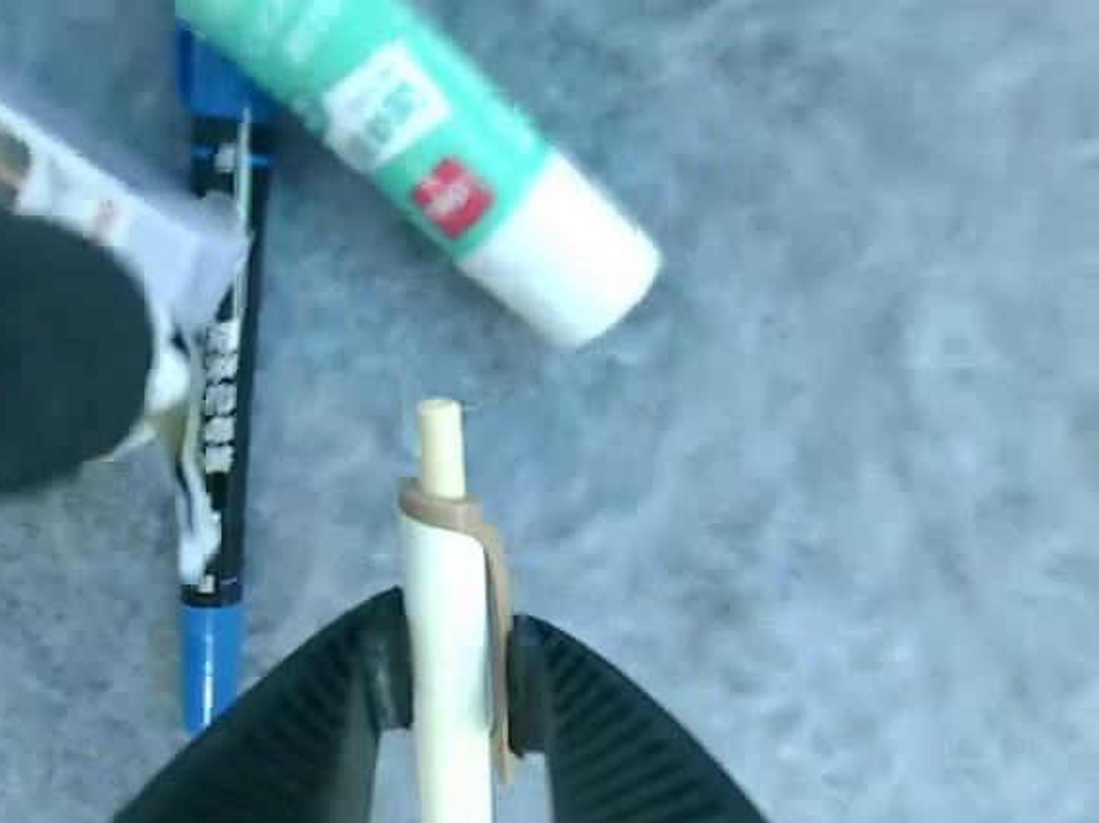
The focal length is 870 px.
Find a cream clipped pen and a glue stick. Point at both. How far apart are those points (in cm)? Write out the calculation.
Cream clipped pen: at (439, 539), depth: about 11.7 cm
Glue stick: at (418, 143), depth: about 10.8 cm
Gap in the image plane: about 5.0 cm
Depth gap = 11.7 - 10.8 = 0.9 cm
Distance = sqrt(gap in the image plane^2 + depth gap^2) = sqrt(5.0^2 + 0.9^2) = 5.1 cm
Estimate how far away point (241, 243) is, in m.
0.12
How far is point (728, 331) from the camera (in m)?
0.14
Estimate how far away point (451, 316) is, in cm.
13.8
